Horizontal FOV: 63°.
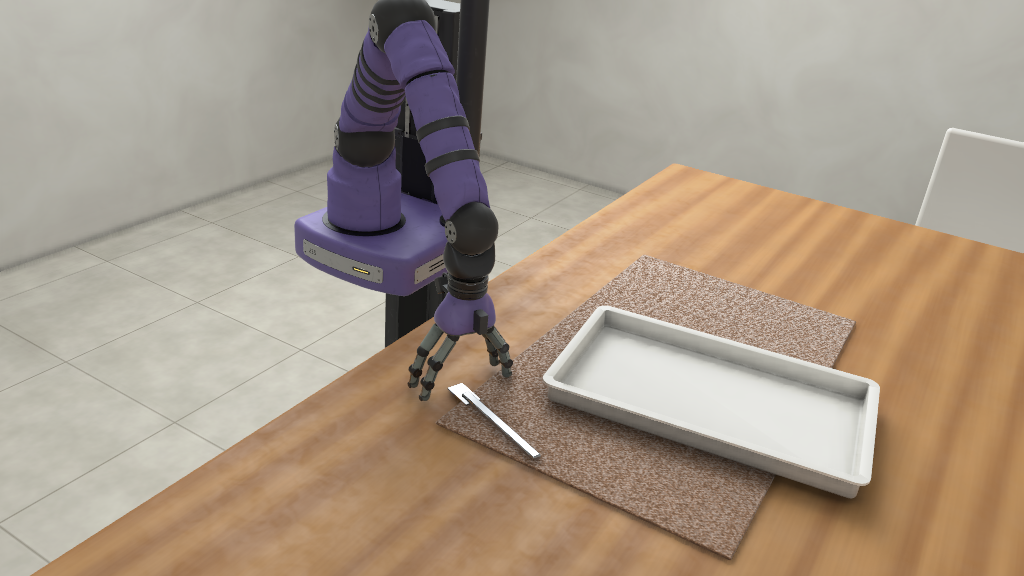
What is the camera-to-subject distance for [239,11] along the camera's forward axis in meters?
3.601

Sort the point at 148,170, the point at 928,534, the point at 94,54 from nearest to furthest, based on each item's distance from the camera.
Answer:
the point at 928,534
the point at 94,54
the point at 148,170

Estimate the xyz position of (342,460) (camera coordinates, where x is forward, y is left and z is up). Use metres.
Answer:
(1.139, 0.231, -0.235)

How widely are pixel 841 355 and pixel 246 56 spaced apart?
3.049m

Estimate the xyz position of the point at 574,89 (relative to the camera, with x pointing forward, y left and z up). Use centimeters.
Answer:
(423.0, -31.6, 100.3)

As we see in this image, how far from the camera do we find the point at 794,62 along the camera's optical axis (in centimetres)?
362.9

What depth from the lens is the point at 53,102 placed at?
3.021 m

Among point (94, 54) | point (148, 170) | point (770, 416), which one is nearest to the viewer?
point (770, 416)

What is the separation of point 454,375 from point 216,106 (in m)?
2.762

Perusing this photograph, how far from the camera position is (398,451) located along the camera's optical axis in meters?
1.166

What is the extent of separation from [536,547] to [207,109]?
10.220 ft

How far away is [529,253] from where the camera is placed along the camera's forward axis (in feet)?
11.702

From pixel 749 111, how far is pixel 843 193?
555 mm

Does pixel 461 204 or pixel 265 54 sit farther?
pixel 265 54

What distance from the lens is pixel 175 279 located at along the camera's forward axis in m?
3.104

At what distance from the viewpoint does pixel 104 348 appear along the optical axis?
104.92 inches

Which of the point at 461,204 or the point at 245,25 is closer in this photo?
the point at 461,204

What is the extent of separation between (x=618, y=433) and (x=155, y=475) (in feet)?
4.773

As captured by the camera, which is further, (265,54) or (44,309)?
(265,54)

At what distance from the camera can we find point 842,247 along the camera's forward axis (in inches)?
76.93

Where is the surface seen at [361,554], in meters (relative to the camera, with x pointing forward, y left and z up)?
(0.993, 0.179, -0.316)

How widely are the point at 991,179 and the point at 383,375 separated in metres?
2.083

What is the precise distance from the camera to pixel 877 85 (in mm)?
3489
